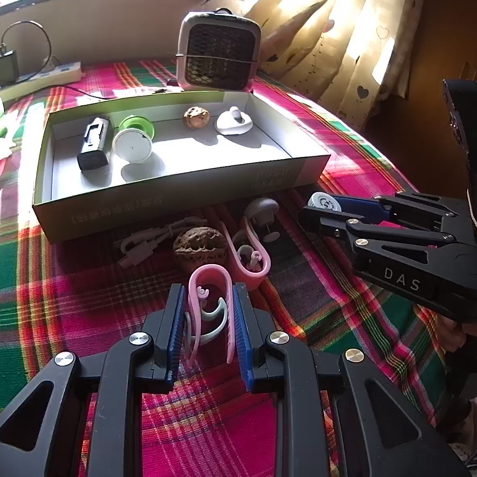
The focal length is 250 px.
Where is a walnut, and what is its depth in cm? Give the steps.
Pixel: (199, 246)
Endpoints: (174, 255), (225, 241)
Span in the image = √((225 - 174)² + (255 - 241)²) = 53 px
Real span ≈ 3.0 cm
Distance = focal length · real span / span in the image = 250 · 3.0 / 53 = 14.2 cm
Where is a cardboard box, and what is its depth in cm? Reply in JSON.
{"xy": [147, 194], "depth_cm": 14.8}
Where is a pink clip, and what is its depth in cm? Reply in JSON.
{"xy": [210, 273], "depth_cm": 12.1}
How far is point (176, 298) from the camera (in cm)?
9.9
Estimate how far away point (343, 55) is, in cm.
54.6
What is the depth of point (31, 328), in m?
0.108
